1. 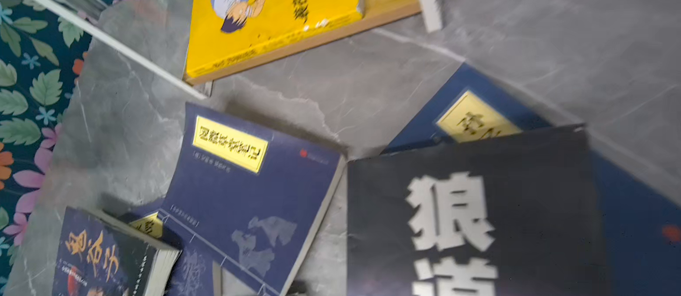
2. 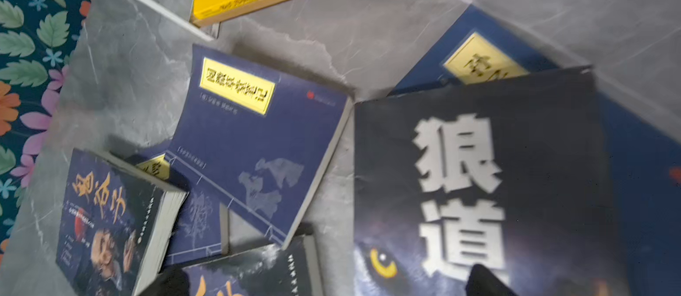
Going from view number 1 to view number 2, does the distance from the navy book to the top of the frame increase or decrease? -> decrease
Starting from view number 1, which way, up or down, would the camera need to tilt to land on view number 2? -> down
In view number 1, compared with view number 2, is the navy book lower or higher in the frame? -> lower
